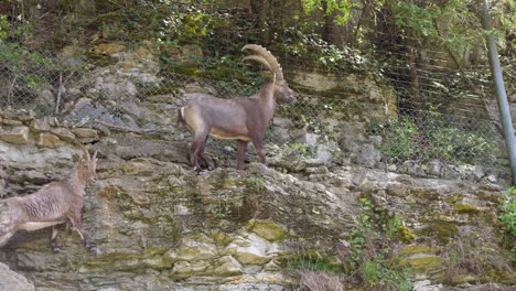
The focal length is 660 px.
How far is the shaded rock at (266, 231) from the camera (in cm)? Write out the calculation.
Edges: (253, 222), (284, 237)
Real span: about 34.9 cm
Apparent span = sqrt((284 - 253)^2 + (237 - 222)^2) = 34 px
Distance from the camera = focal length * real span / apparent span = 660 * 34.9 / 34 = 677.5 cm
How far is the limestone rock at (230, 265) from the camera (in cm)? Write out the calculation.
Edges: (213, 271), (243, 271)
Real span: about 28.8 cm
Apparent span = 243 - 213 = 30 px
Distance from the camera = focal length * real span / apparent span = 660 * 28.8 / 30 = 633.6 cm
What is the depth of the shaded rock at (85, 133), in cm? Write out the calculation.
Edges: (72, 132), (97, 132)
Real span: about 28.5 cm
Apparent span = 97 - 72 = 25 px
Distance from the camera = focal length * real span / apparent span = 660 * 28.5 / 25 = 752.4 cm
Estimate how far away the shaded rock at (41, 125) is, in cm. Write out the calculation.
Edges: (30, 124), (50, 126)
Real span: about 21.9 cm
Apparent span = sqrt((50 - 30)^2 + (126 - 124)^2) = 20 px
Distance from the camera = focal length * real span / apparent span = 660 * 21.9 / 20 = 722.7 cm
